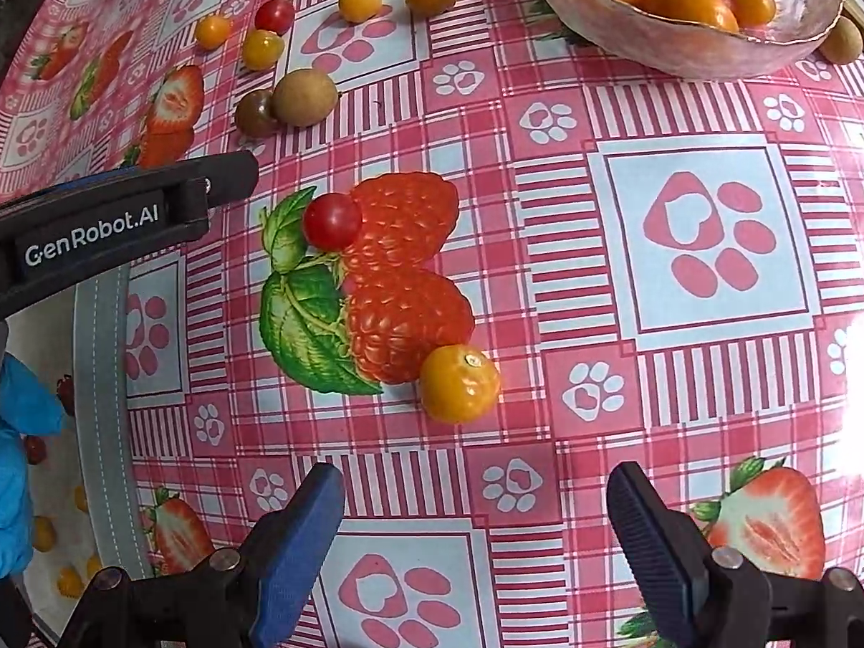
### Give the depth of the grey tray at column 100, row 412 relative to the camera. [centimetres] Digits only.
15.9

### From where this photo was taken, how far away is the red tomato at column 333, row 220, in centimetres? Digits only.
13.7

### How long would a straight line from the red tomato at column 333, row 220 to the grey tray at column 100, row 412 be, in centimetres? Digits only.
15.7

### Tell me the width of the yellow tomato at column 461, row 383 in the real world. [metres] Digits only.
0.024

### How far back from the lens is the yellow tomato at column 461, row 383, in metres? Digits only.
0.125

